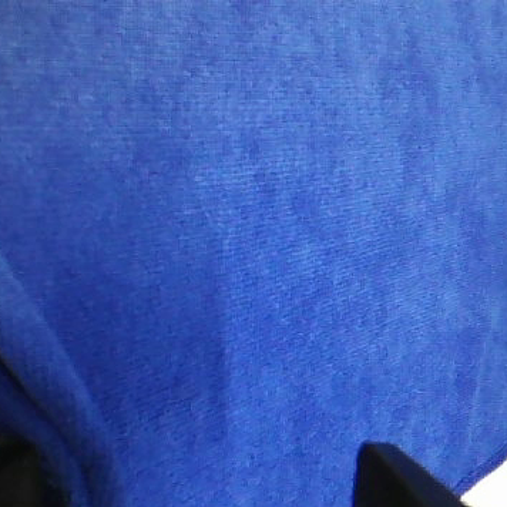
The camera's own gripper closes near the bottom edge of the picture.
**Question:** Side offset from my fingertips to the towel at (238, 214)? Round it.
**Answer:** 1 centimeter right

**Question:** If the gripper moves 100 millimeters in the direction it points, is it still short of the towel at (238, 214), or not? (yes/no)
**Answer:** no

